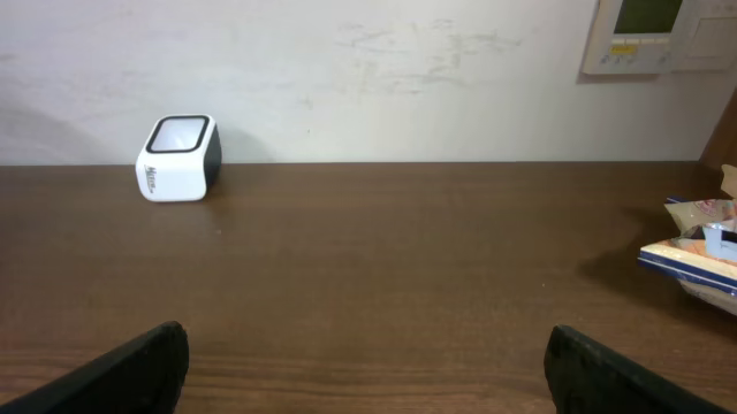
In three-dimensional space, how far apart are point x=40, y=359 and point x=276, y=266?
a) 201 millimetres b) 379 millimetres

a

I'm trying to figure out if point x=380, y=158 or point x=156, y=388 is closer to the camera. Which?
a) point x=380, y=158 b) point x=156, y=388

b

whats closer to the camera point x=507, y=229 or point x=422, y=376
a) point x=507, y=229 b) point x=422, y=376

b

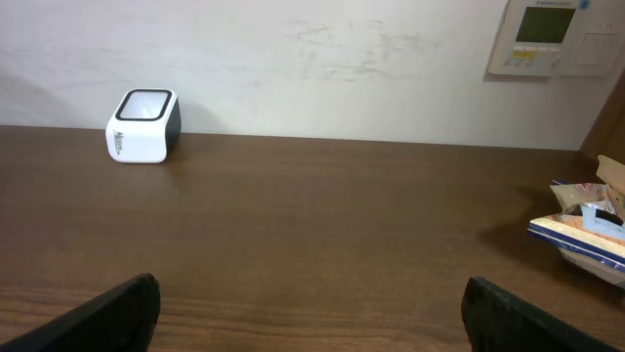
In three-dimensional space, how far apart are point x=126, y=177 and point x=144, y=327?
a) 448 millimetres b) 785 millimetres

a

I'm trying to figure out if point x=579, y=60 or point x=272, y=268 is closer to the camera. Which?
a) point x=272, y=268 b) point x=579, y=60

a

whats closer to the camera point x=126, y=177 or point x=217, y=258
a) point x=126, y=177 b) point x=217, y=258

b

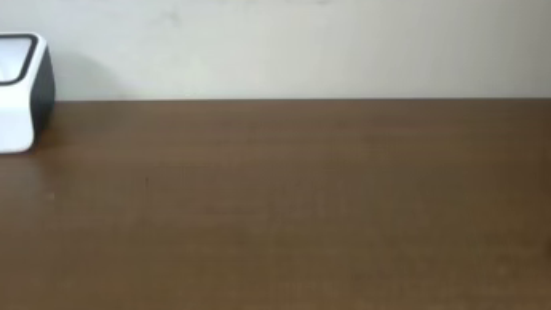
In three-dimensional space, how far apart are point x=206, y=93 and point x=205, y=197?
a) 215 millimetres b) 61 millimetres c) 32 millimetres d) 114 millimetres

a

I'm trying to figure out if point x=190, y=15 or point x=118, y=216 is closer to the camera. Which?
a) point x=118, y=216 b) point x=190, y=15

a

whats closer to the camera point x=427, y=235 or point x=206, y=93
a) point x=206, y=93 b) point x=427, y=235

b

